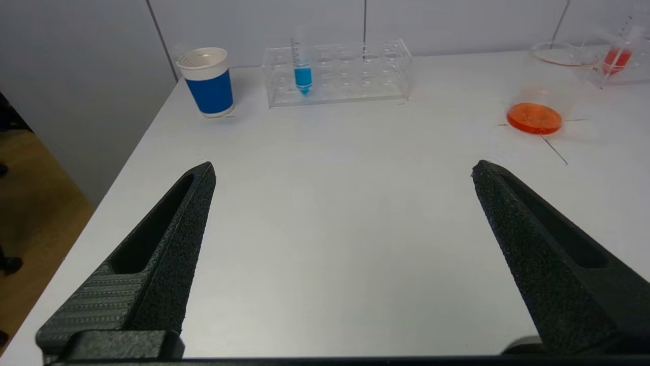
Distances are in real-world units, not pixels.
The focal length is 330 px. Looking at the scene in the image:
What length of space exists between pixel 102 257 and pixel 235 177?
17.6 centimetres

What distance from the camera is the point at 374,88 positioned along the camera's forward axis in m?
0.562

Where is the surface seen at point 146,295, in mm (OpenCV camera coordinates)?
(-38, 25, 71)

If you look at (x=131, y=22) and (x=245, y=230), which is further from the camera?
(x=131, y=22)

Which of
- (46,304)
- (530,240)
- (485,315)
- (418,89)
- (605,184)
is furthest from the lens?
(418,89)

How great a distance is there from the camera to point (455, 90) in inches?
23.02

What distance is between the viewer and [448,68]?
0.648m

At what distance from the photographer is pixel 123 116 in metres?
0.818

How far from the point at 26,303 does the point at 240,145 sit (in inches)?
53.90

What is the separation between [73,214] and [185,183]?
184.7cm

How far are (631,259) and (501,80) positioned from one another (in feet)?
1.272

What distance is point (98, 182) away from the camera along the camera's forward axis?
3.248 ft

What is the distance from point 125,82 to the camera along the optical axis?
746mm

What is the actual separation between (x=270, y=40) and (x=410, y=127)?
356 mm

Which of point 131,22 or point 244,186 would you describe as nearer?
point 244,186

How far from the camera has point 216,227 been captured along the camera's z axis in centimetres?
38.0

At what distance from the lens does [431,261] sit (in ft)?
1.091

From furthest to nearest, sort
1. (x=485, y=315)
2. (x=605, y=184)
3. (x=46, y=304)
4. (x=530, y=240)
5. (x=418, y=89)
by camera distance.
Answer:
(x=418, y=89) > (x=605, y=184) > (x=46, y=304) > (x=485, y=315) > (x=530, y=240)

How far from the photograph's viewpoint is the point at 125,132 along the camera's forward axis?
2.795 ft

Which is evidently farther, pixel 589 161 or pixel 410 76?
pixel 410 76

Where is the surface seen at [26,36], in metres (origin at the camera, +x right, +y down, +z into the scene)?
(-0.608, -0.295, 0.669)

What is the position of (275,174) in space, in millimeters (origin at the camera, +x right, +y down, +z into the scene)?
(-62, -9, 444)
